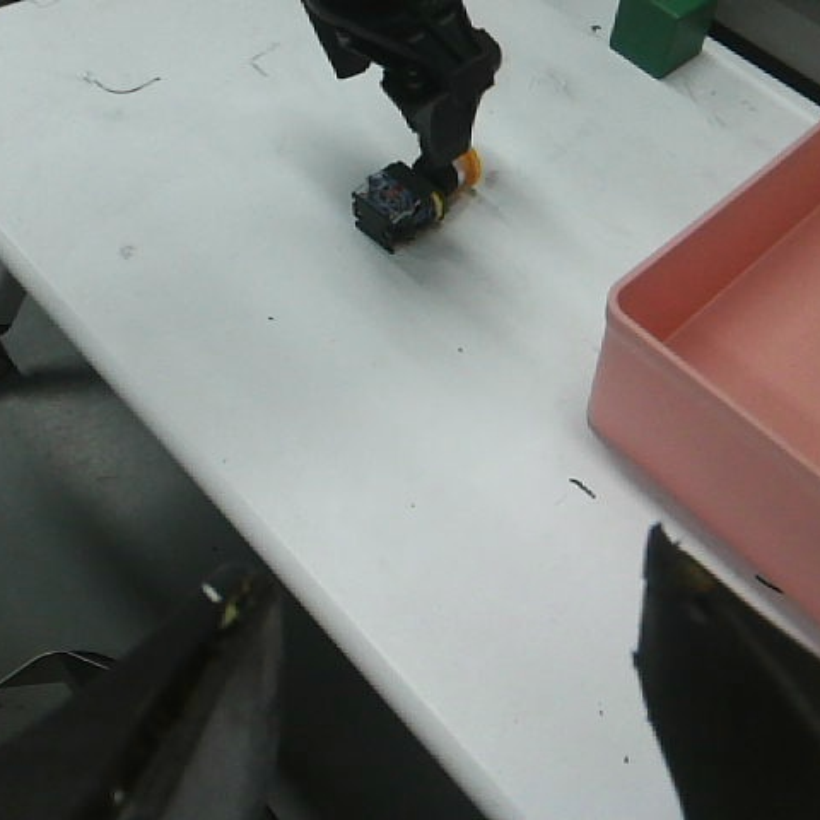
fingertips—the pink bin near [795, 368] distance? Answer in centimetres. Leave out the unit. Answer: 39.9
